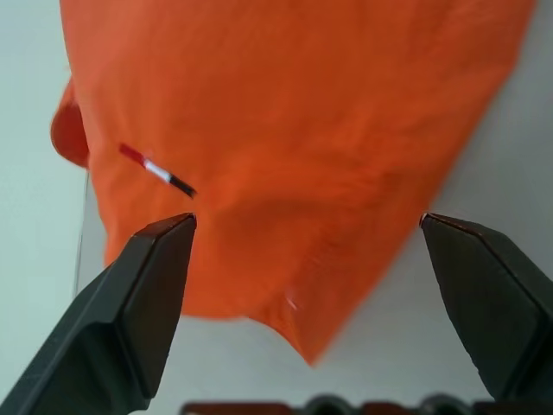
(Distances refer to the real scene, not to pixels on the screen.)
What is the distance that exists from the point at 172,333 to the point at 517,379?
74mm

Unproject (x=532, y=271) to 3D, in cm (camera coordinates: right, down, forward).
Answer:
(5.1, 1.3, 6.7)

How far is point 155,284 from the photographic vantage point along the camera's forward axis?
0.071m

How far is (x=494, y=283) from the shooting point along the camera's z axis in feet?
0.233

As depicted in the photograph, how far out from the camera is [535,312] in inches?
2.37

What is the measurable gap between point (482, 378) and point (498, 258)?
2.7 centimetres

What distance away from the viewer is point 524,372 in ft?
0.207

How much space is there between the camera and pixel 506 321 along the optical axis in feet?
0.222

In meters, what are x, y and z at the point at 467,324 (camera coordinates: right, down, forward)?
(0.046, 0.029, 0.081)

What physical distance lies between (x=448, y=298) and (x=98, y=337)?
0.275 feet

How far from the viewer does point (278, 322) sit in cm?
15.8

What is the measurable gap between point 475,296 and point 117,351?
3.05 inches

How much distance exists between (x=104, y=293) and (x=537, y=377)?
0.273ft

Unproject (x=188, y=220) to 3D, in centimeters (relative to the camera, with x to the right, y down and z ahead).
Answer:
(-2.5, 0.4, 9.7)

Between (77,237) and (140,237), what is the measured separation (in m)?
0.327

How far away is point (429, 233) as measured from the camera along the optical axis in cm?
10.2

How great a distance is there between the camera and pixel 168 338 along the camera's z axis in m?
0.079

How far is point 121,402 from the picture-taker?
66mm
